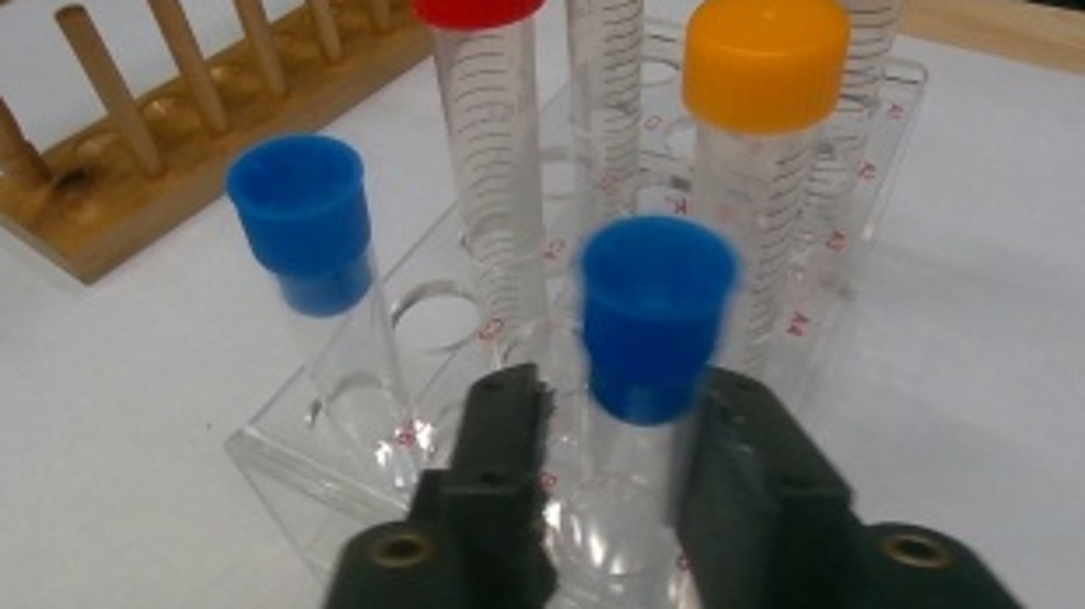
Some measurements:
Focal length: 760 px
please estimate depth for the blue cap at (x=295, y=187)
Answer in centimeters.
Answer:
approximately 9 centimeters
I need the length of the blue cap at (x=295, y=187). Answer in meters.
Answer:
approximately 0.02 meters
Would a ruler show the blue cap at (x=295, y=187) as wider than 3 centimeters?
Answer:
no
